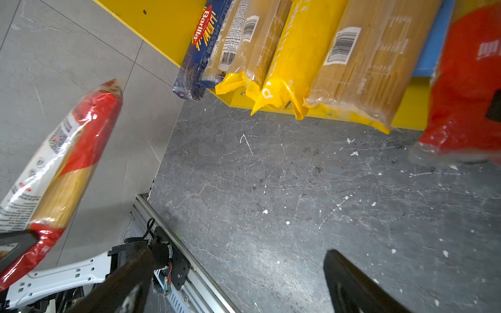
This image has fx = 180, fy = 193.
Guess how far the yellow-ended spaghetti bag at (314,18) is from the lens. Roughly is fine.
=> 20 cm.
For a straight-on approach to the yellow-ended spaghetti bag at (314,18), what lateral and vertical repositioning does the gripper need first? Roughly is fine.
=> Right: 9 cm and up: 13 cm.
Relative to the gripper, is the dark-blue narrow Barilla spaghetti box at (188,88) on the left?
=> Yep.
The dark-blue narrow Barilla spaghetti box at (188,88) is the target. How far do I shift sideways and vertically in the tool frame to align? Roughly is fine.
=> Left: 9 cm and up: 5 cm.
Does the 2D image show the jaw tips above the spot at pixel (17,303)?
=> Yep.
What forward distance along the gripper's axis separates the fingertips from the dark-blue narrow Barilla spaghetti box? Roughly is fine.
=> 29 cm.
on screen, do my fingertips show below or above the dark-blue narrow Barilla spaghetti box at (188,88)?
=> Below.
